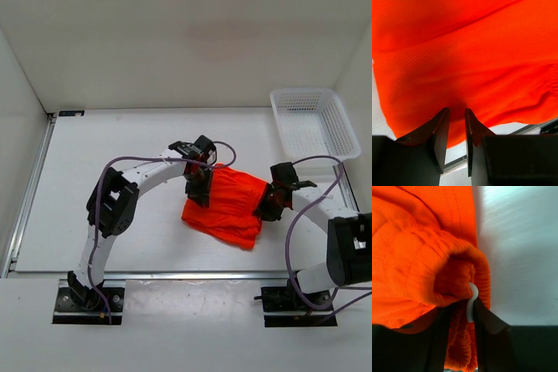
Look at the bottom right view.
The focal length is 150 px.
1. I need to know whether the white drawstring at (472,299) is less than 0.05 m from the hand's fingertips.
yes
